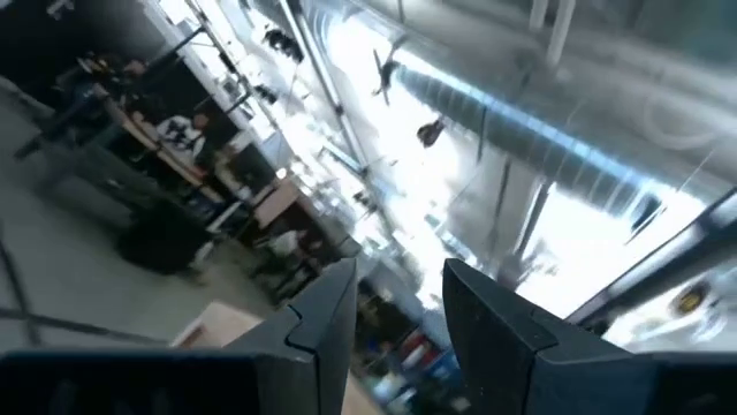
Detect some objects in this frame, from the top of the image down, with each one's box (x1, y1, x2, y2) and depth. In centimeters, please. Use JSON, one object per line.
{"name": "silver ventilation duct", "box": [305, 0, 730, 217], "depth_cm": 206.9}
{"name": "wooden desk", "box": [104, 99, 223, 203], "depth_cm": 304.3}
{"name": "wooden desk", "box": [254, 179, 302, 229], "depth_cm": 514.7}
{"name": "black bag", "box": [117, 202, 211, 274], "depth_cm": 321.5}

